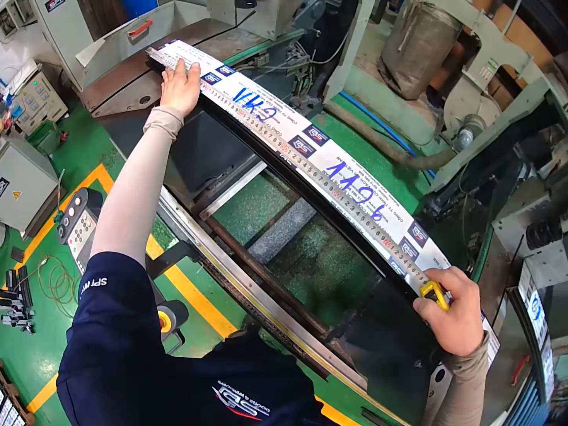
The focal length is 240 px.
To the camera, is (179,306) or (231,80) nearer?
(231,80)

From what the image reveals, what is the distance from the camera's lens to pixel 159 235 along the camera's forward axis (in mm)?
1498

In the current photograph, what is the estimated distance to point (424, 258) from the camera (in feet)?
1.150

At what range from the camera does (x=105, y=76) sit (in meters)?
0.499

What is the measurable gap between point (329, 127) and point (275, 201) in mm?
888

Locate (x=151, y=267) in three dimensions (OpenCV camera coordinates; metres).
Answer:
(-0.466, 0.198, 0.738)

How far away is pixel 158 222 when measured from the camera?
1.519m

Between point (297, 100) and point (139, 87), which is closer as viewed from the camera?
point (139, 87)

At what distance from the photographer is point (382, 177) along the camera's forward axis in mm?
1936

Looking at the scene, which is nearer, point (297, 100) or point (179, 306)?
point (179, 306)

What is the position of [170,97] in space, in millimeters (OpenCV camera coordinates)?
(-191, -202, 344)

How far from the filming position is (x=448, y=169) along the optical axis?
3.867ft

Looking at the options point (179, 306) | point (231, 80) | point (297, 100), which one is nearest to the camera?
point (231, 80)

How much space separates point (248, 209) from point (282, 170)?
129.6 centimetres

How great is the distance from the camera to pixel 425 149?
7.006 ft

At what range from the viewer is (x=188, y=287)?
1.430 metres

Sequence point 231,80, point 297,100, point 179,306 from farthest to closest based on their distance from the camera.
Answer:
point 297,100, point 179,306, point 231,80

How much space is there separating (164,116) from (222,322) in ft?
4.503

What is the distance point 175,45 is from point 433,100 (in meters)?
2.563

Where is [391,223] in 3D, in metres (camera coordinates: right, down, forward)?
(0.175, 0.016, 0.361)

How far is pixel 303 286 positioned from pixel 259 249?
402 mm

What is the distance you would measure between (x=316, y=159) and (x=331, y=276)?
1314mm

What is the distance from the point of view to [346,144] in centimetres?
198.9
